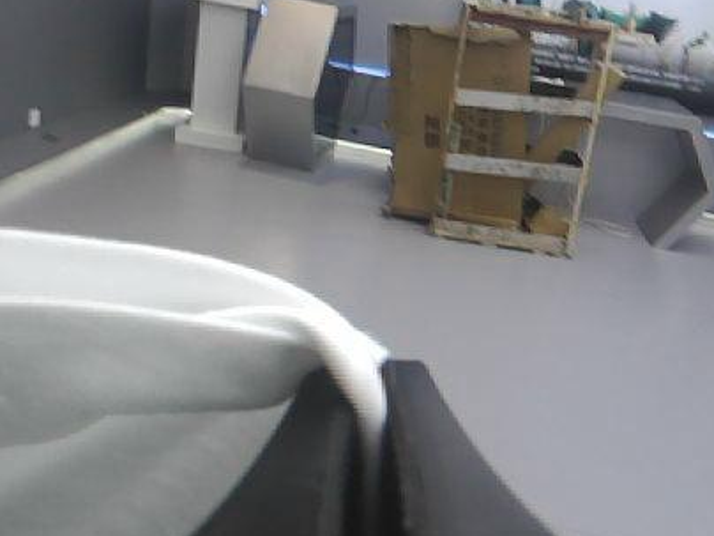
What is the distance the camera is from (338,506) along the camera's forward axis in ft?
0.281

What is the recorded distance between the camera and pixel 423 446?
9.5 cm

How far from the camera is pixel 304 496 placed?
0.281ft

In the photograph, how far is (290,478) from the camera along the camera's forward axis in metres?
0.089

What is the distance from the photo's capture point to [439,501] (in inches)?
3.34

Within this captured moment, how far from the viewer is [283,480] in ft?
0.292

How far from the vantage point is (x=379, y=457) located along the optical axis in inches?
4.19
